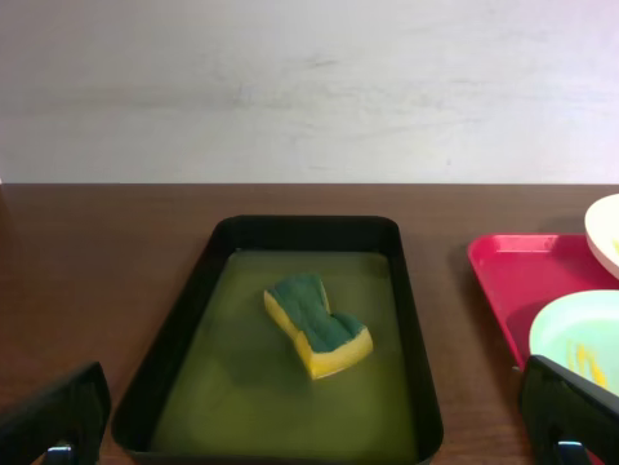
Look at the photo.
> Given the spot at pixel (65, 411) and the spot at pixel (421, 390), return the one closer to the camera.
spot at pixel (65, 411)
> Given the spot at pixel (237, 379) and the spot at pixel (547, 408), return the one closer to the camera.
spot at pixel (547, 408)
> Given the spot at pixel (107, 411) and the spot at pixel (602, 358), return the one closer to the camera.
spot at pixel (107, 411)
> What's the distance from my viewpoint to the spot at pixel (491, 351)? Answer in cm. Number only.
32.7
